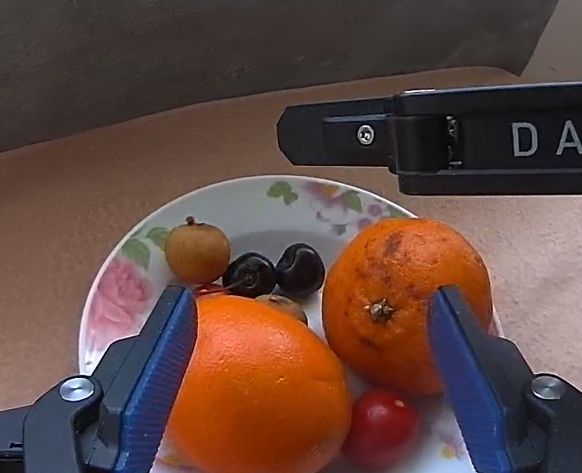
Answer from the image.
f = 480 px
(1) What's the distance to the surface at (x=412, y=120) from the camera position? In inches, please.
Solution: ~3.2 in
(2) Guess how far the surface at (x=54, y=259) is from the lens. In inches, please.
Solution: ~9.0 in
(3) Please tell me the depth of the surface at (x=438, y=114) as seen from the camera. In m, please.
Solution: ~0.081 m
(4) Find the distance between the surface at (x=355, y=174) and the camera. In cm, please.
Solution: ~29.5 cm
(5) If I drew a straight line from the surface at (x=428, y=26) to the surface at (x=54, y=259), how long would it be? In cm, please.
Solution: ~30.9 cm
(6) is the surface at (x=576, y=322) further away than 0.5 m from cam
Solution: no
